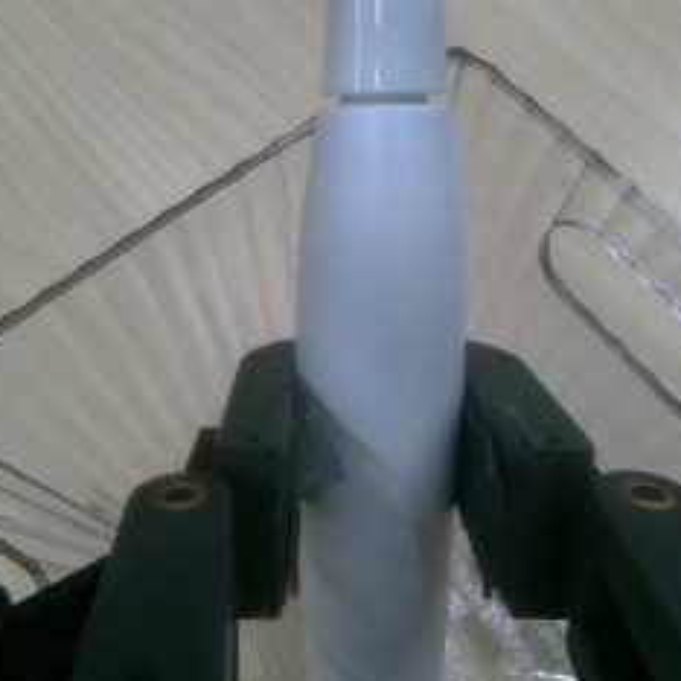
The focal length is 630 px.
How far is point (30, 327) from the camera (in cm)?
20.0
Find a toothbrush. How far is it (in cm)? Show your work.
Pixel: (379, 333)
Edge pixels: (298, 349), (464, 349)
Size in pixels = 464 - 298 = 166 px
Physical size ≈ 2.3 cm
Depth = focal length · physical size / size in pixels = 630 · 2.3 / 166 = 8.7 cm
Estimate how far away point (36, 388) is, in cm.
19.2
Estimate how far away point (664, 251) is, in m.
0.217
